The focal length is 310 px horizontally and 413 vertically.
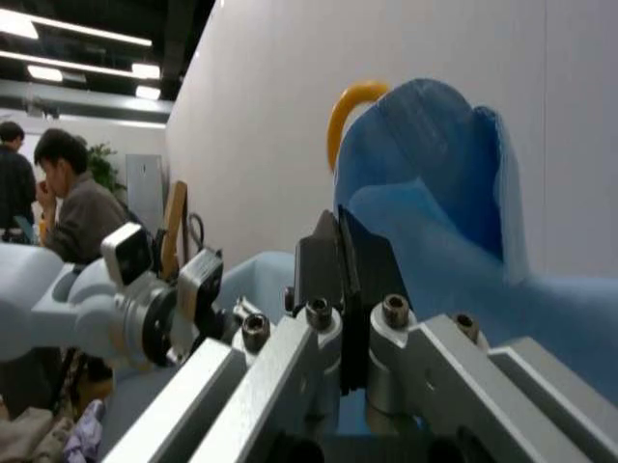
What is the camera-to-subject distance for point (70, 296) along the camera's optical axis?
375 mm

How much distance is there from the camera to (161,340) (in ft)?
1.10

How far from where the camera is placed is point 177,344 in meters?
0.32

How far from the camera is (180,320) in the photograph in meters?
0.32

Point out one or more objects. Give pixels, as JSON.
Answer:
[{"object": "leafy plant", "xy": [98, 157]}]

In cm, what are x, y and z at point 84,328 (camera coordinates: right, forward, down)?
(-26.2, 36.6, 8.5)

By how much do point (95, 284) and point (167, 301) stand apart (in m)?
0.10

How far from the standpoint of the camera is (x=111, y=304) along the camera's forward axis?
35.5 centimetres

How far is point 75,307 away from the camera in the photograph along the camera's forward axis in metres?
0.37

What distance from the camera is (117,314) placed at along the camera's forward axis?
350 mm

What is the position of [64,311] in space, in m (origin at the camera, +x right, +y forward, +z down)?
(-0.290, 0.370, 0.070)

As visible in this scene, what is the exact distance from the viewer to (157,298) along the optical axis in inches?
13.38
